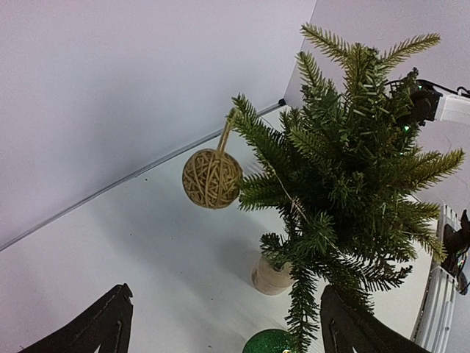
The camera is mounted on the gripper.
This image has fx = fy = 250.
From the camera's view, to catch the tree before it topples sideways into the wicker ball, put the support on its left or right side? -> left
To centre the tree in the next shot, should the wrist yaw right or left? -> right
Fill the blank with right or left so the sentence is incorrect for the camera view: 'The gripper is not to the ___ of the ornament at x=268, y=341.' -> left
